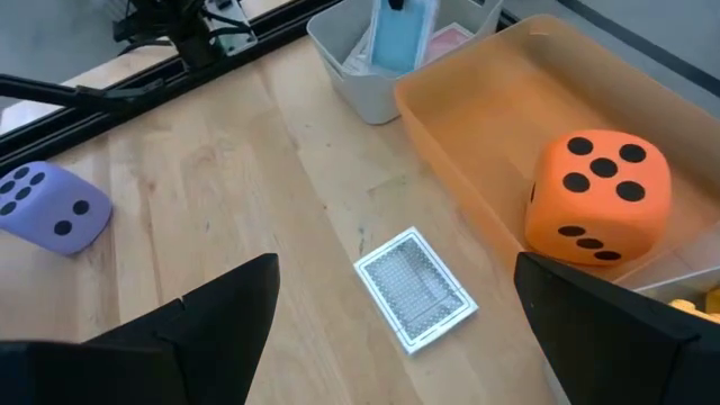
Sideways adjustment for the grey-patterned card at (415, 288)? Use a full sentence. Taken left-right from the claw, the grey-patterned card at (415, 288) is located 3.4 centimeters to the right.
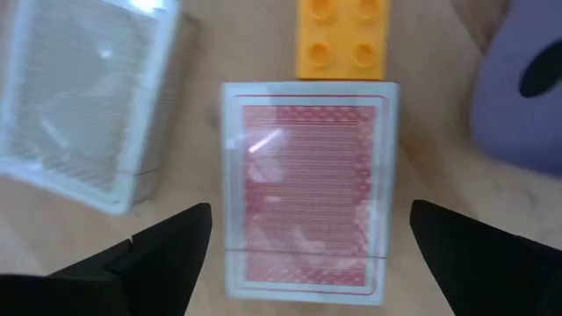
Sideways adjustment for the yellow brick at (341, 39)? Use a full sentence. Taken left-right from the claw, the yellow brick at (341, 39) is located 1.1 centimeters to the right.
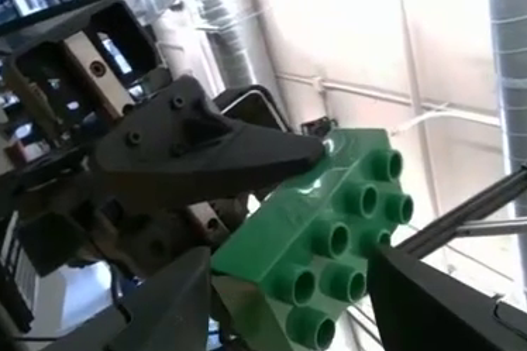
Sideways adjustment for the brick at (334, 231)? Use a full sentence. Taken left-right from the claw, the brick at (334, 231) is located 1.2 centimeters to the right.
